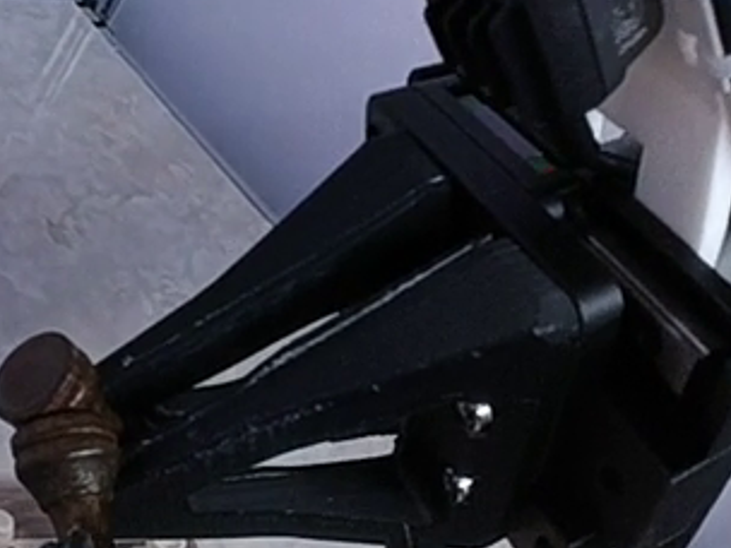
Is pixel 99,527 more in the foreground than pixel 352,205?
Answer: Yes
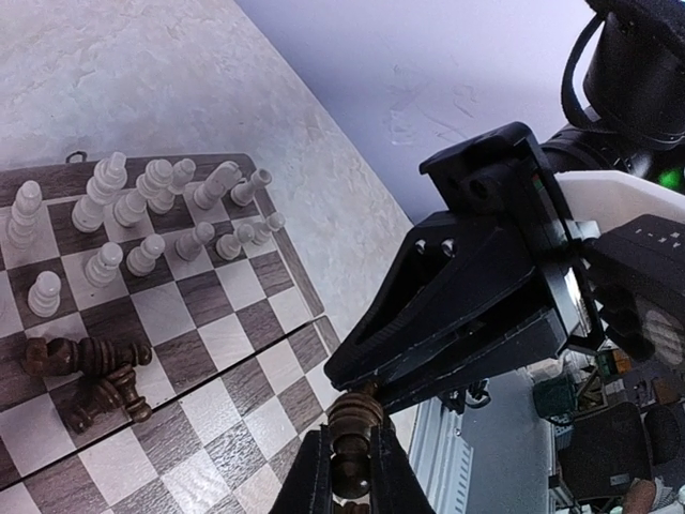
Is pixel 311,358 more in the foreground than pixel 397,30?
Answer: Yes
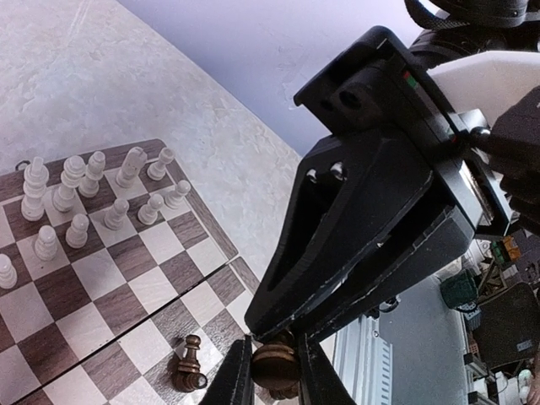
Is pixel 366,319 more in the foreground than pixel 267,45?
Answer: Yes
